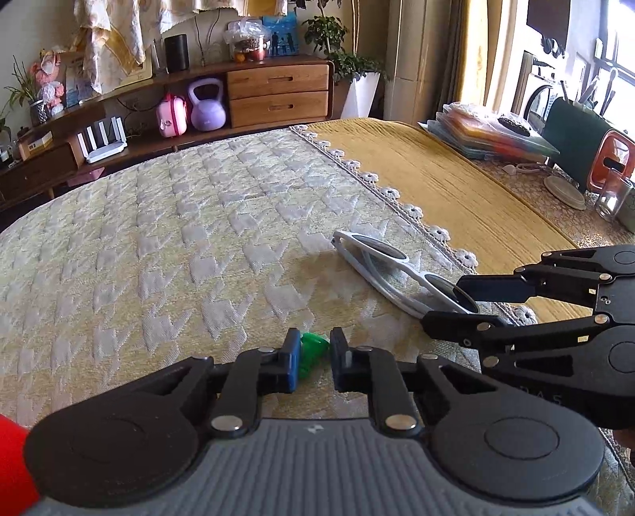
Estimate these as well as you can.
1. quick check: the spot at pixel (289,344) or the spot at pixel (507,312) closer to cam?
the spot at pixel (289,344)
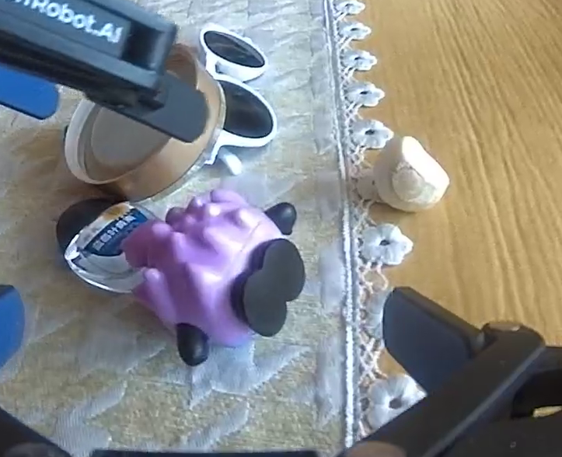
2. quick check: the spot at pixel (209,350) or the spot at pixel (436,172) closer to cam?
the spot at pixel (209,350)
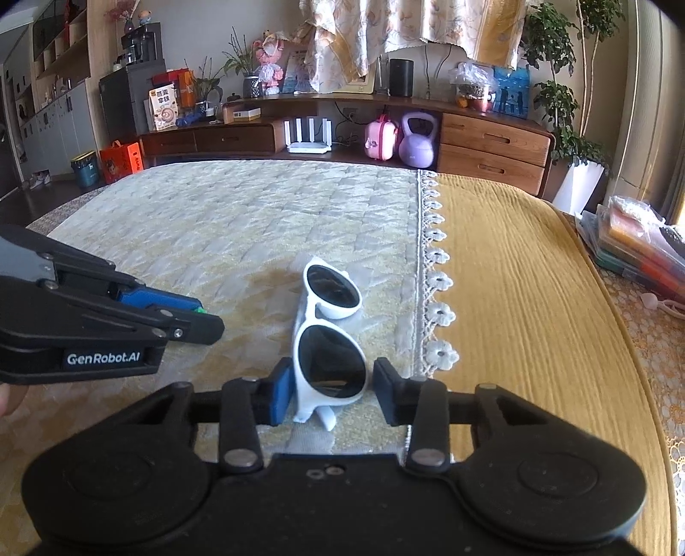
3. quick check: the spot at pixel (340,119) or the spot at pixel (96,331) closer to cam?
the spot at pixel (96,331)
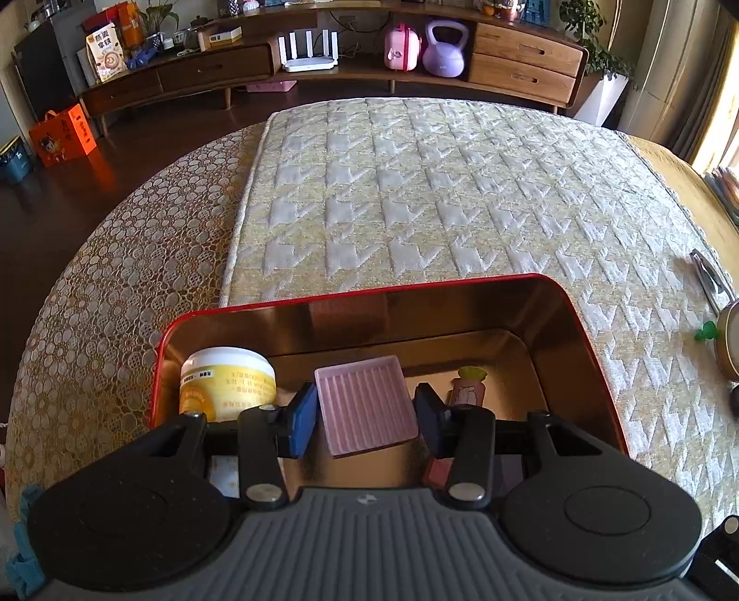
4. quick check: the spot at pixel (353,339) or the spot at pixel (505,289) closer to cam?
the spot at pixel (505,289)
